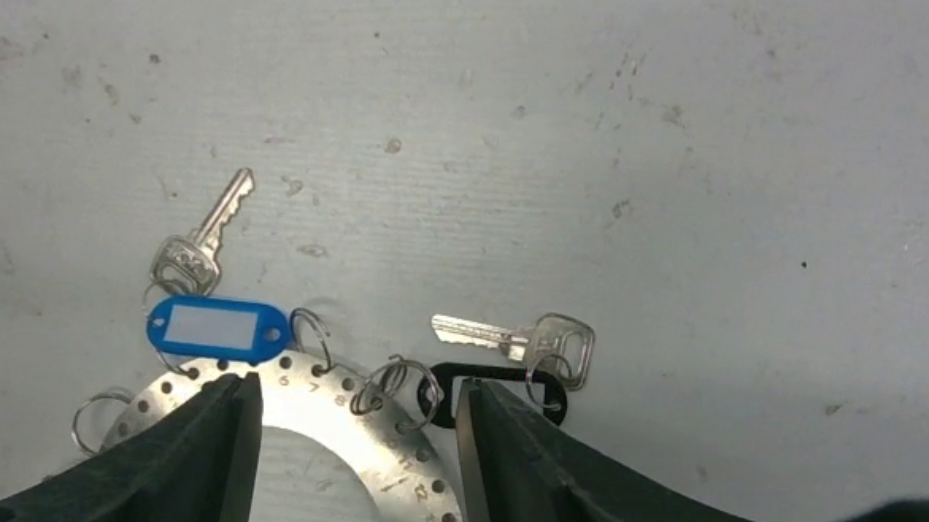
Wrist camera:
If the image is turned a quarter turn clockwise, does the black key tag near <542, 381> end up higher or lower than the silver key near <186, 257>? Answer in JSON.

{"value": "lower"}

Along the image's horizontal, which way should someone push the silver key near <186, 257> to move it toward the black key tag near <542, 381>, left or right? Answer in JSON.

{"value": "right"}

